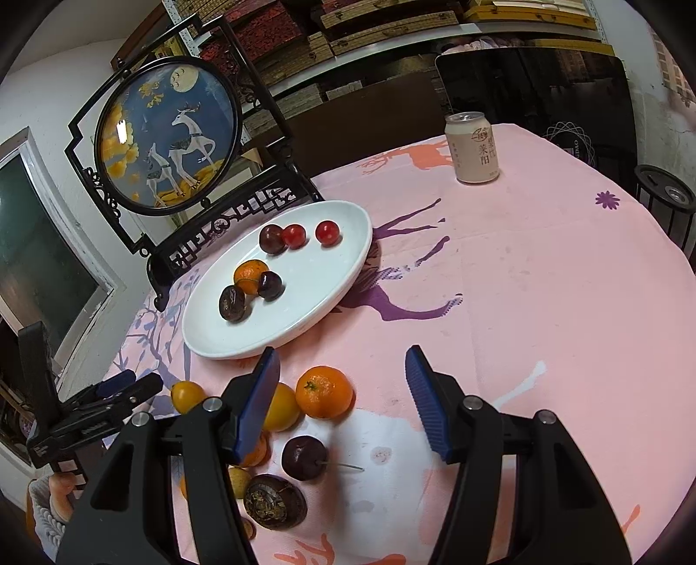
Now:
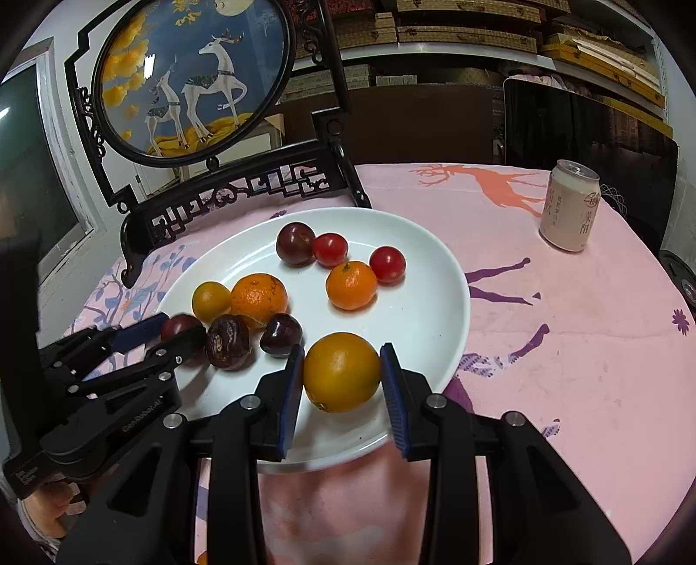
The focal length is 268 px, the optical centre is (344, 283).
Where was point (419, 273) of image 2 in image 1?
[349, 231]
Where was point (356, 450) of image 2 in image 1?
[296, 320]
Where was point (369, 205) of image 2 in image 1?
[321, 200]
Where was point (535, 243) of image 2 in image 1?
[450, 186]
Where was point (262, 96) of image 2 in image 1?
[227, 145]
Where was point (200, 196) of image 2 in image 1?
[202, 229]
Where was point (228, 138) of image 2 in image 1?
[212, 181]
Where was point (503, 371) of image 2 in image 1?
[410, 273]
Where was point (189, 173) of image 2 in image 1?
[187, 216]
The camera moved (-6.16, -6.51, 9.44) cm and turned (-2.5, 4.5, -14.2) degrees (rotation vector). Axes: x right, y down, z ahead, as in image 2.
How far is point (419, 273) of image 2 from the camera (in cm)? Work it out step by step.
Match in image 1: (349, 231)
Lens distortion: small
Corrected for the turn = (349, 231) rotated by (2.5, -4.5, 14.2) degrees = (342, 219)
Shift in x = 342 − 419 = -77 px
Pixels from centre = 342 − 344 = -2 px
Depth = (focal length × move right − pixels from centre × move ahead) ÷ shift = (268 × (-6.16) − (-2) × 9.44) ÷ (-77) = (-1650.88 − (-18.88)) ÷ (-77) = -1632 ÷ (-77) = 21.2 cm
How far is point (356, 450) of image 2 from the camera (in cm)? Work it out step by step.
Match in image 1: (296, 320)
Lens distortion: too large to triangulate
Depth by eye ≈ 10.1 cm
